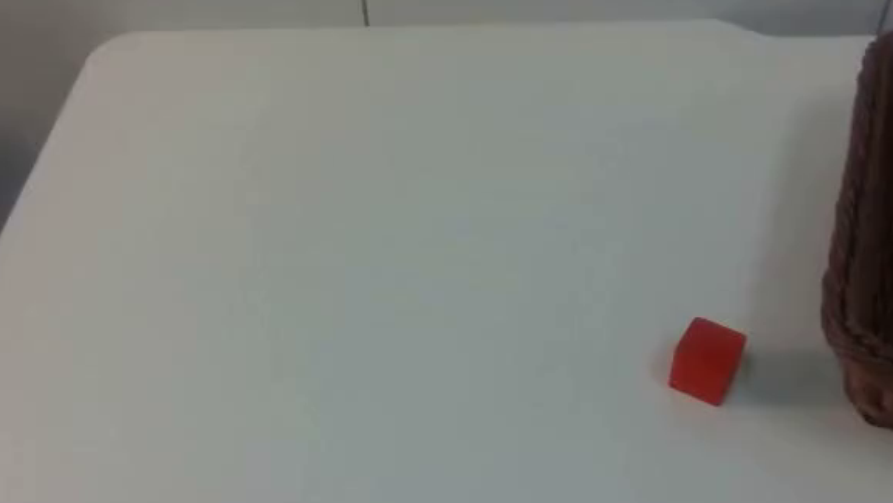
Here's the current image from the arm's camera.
From this photo, how wide is the red block @ 708,361?
1.3 inches
Camera distance of the red block @ 708,361?
18.8 inches
Work out how far the basket @ 890,243 is from the red block @ 708,361.
6.5 inches
